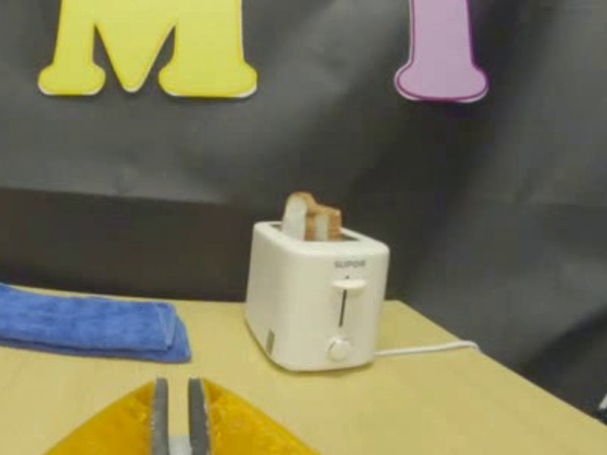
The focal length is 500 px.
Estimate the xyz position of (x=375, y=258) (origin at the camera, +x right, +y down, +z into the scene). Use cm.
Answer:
(7.6, 3.6, 51.6)

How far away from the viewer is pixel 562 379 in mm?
804

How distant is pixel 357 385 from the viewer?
502 millimetres

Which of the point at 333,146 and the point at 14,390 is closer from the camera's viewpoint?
the point at 14,390

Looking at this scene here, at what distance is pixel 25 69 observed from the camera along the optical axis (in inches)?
25.61

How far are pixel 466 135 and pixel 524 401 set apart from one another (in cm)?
43.2

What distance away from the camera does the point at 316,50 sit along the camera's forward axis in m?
0.676

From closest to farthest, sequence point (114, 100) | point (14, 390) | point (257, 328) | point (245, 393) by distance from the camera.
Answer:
point (14, 390)
point (245, 393)
point (257, 328)
point (114, 100)

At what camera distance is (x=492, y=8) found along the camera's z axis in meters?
0.671

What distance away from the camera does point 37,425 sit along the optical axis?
1.084 feet

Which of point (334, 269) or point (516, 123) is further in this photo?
point (516, 123)

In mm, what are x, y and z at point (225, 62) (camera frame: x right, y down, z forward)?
(-102, -266, 671)

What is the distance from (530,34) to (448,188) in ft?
1.019

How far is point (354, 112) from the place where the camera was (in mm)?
695

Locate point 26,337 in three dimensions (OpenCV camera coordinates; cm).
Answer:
(-29.4, 14.3, 47.5)

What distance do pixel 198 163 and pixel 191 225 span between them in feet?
0.335

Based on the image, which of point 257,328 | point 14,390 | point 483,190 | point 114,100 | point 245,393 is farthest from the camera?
point 483,190

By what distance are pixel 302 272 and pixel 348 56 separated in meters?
0.369

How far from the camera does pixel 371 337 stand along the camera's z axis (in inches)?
21.12

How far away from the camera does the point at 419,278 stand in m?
0.777

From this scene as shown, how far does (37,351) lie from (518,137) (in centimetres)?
73.6

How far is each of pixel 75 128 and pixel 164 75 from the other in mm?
161

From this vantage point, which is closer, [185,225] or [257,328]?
[257,328]
